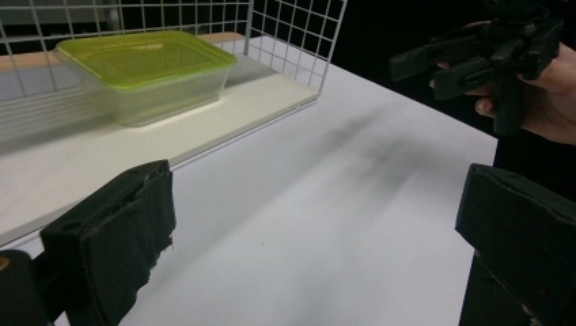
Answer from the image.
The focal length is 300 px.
1. Depth estimate for the point at (300,268), please.
21.7 cm
2. Depth estimate for the point at (387,265), please.
23.5 cm
3. Along the viewing direction, how far away is the point at (264,79)?
43.8 cm
